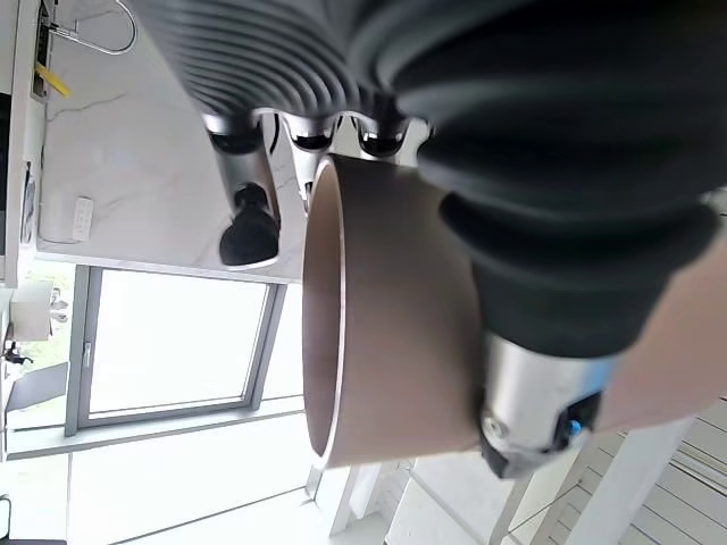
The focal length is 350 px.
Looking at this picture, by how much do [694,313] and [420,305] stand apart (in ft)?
0.268

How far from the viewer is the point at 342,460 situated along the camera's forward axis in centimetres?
9.8

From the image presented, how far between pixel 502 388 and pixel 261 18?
0.279ft

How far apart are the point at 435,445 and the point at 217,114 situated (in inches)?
4.41

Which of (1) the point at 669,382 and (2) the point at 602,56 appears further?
(1) the point at 669,382

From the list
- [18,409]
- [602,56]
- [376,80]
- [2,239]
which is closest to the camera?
[602,56]

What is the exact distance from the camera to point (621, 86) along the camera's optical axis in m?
0.041

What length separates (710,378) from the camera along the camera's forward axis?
0.108 meters

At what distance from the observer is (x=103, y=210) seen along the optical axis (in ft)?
5.911

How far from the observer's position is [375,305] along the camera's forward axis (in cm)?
8.7

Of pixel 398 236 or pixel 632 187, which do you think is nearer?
pixel 632 187

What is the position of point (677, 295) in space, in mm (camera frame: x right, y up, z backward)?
(86, -1, -98)

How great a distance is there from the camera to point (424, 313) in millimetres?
88

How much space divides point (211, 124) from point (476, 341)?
0.328ft

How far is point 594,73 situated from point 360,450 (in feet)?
0.298

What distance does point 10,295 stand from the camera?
1.521 metres

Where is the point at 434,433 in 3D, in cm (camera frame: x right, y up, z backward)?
(1.7, -3.7, -9.3)

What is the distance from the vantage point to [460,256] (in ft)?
0.296

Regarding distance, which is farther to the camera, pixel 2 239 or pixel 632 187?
pixel 2 239

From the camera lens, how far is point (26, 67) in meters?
1.116

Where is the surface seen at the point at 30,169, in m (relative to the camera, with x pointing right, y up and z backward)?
(-1.296, 0.467, -1.339)

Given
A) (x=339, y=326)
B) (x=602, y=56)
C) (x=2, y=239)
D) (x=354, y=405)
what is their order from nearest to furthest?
(x=602, y=56), (x=354, y=405), (x=339, y=326), (x=2, y=239)

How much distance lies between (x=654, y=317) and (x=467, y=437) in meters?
0.061
